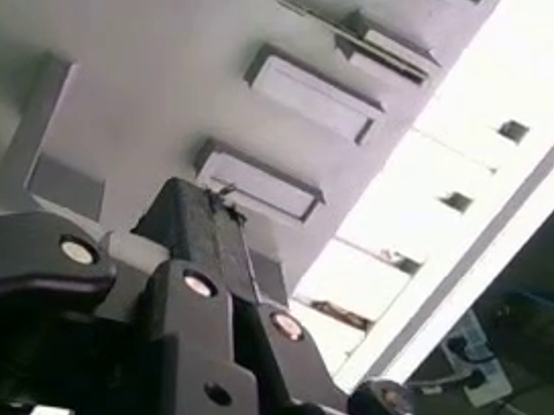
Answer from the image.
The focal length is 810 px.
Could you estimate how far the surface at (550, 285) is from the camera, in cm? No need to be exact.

That's 137 cm.

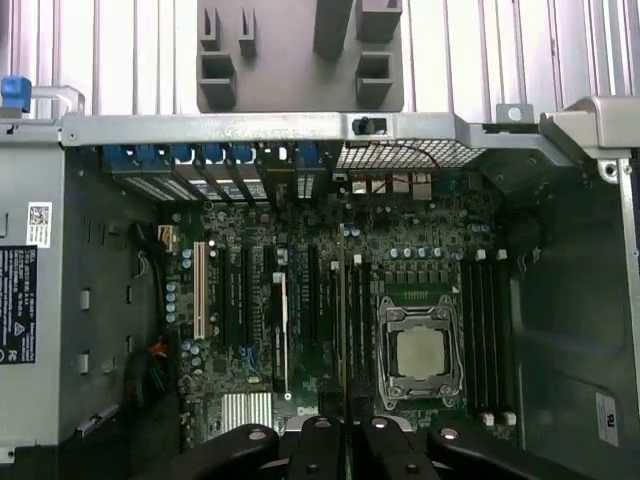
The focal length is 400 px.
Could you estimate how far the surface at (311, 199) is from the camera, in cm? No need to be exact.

That's 37 cm.

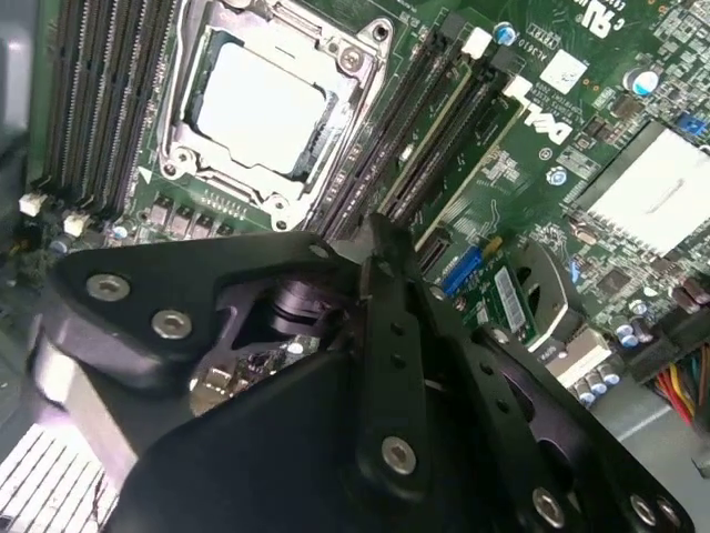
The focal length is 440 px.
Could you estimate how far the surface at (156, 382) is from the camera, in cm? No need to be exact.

That's 7 cm.

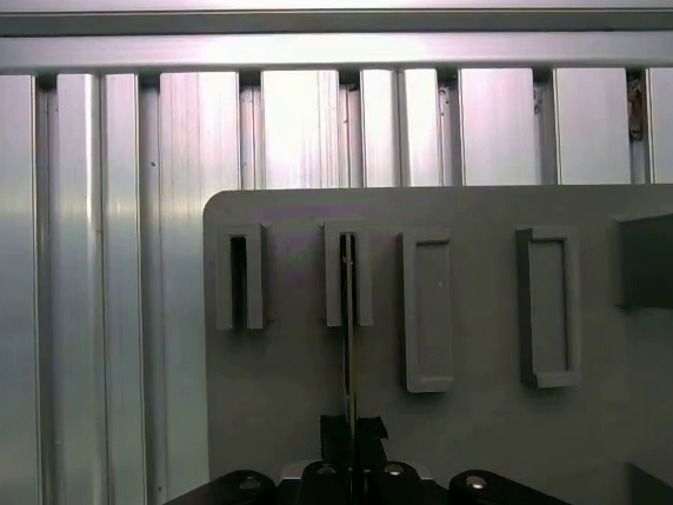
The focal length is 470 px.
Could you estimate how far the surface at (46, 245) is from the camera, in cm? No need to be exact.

That's 18 cm.

